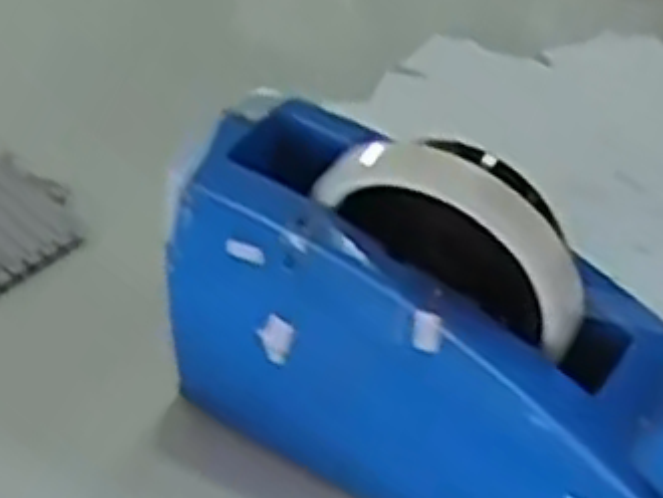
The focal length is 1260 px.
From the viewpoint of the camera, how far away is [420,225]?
0.37 m

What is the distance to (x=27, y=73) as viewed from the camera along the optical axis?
2.420 feet

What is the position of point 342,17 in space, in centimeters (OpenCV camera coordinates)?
(0.6, -13.3, 72.6)

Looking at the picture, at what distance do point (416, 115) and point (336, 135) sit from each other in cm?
18.2

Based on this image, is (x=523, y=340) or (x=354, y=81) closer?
(x=523, y=340)

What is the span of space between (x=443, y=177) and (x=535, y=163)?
20.9 cm

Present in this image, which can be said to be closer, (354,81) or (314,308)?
(314,308)

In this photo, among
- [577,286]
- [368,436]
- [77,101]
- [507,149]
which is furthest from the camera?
[77,101]

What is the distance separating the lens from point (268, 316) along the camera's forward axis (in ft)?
1.30

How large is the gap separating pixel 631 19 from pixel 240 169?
12.29 inches

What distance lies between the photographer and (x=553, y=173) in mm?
548

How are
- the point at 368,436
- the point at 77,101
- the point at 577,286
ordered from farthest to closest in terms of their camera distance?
the point at 77,101 → the point at 368,436 → the point at 577,286

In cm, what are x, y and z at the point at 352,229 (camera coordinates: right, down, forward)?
(0.6, -0.6, 37.9)

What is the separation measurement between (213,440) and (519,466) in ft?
0.39

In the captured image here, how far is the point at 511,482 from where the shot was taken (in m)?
0.38

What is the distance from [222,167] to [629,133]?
0.23 meters

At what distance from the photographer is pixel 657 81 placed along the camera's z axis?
1.919ft

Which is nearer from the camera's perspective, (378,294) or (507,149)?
(378,294)

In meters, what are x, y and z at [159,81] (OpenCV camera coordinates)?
(-0.101, -0.098, 0.745)

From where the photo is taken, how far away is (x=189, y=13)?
0.75 metres

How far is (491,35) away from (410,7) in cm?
5.2

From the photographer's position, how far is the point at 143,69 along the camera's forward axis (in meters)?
0.74

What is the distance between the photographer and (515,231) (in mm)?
350
